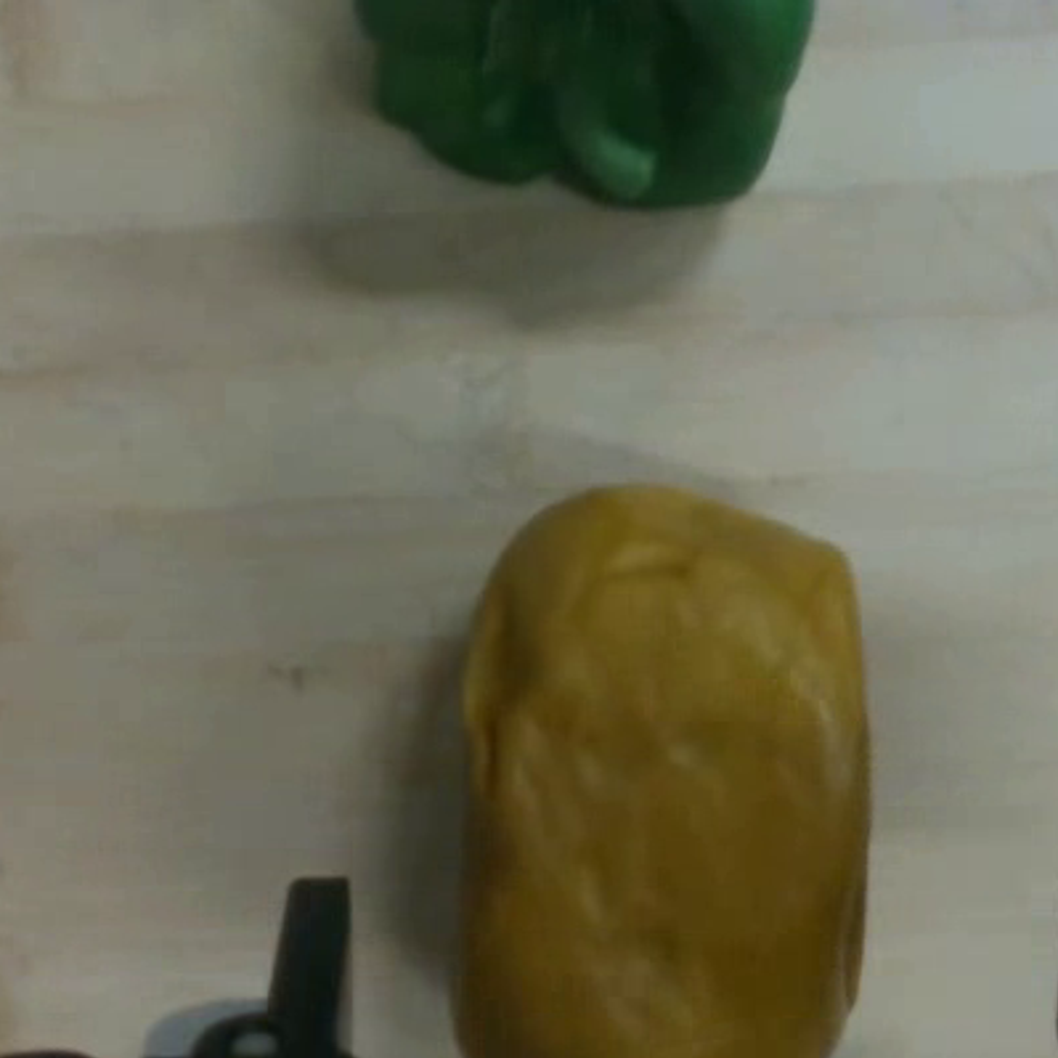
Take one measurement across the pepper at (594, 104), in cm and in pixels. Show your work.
Physical span ≈ 6.5 cm
Edge pixels: (375, 104), (783, 104)
Span in pixels = 783 − 375 = 408 px
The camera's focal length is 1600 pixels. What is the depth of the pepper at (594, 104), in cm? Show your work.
Distance = focal length × physical span / span in pixels = 1600 × 6.5 / 408 = 25.5 cm
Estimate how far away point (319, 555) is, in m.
0.258
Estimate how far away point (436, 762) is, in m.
0.253
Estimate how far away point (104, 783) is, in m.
0.254
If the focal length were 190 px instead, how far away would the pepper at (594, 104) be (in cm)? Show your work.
Distance = focal length × physical span / span in pixels = 190 × 6.5 / 408 = 3.0 cm
